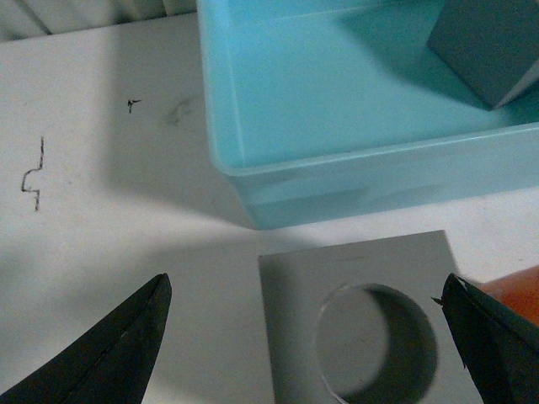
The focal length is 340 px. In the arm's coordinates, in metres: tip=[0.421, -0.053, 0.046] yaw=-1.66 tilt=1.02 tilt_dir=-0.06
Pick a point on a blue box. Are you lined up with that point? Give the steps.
Blue box: pixel (339, 118)
Where the gripper would land if lowered vertically: (292, 311)
Gap right in the picture ≈ 0.047 m
Gap up in the picture ≈ 0.175 m
Picture right, in the arm's axes = (cos(yaw), sin(yaw)) = (cos(-1.66), sin(-1.66)) = (-0.089, -0.996)
Picture up, in the arm's axes = (-sin(yaw), cos(yaw)) = (0.996, -0.089)
Move = gap right * picture right + gap up * picture up = 0.047 * (-0.089, -0.996) + 0.175 * (0.996, -0.089) = (0.170, -0.062) m
New position = tip + move = (0.421, -0.053) + (0.170, -0.062) = (0.591, -0.115) m
Length of the move = sqrt(0.170^2 + (-0.062)^2) = 0.181 m
Lined up (within 0.02 m)? 0.181 >= 0.02, so no
